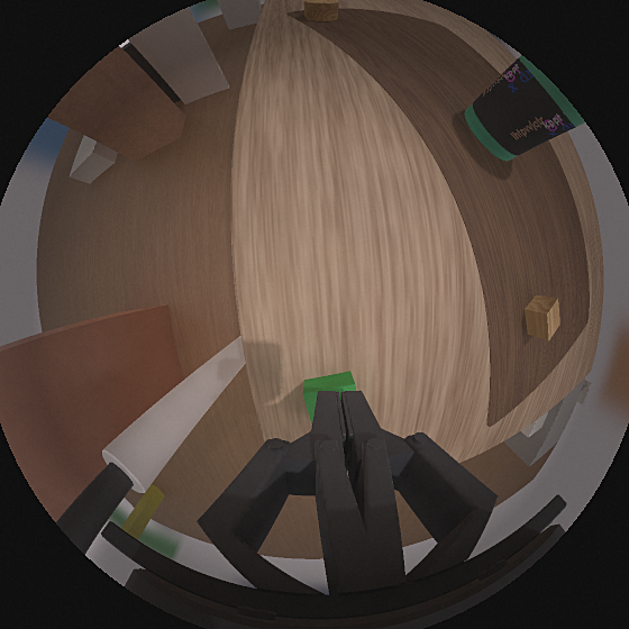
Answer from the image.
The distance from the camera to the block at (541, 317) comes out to 95 mm.
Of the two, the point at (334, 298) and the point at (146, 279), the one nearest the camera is the point at (334, 298).
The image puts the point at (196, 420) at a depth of 332 mm.
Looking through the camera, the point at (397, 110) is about 92 mm away.
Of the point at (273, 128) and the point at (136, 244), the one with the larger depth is the point at (136, 244).
